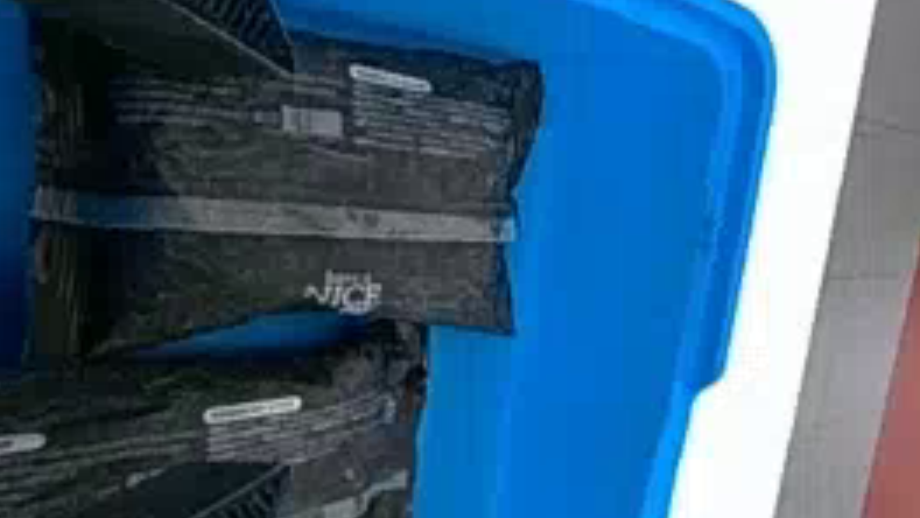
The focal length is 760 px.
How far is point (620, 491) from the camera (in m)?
0.26
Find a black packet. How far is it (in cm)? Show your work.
Position in the image: (246, 197)
Opposite edges: (37, 191), (512, 210)
Apparent size = sqrt((512 - 37)**2 + (210 - 191)**2) = 475 px
Real size ~ 12.2 cm
Depth = focal length * real size / apparent size = 760 * 12.2 / 475 = 19.5 cm
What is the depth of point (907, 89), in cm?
192.8
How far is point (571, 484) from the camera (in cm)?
27.6
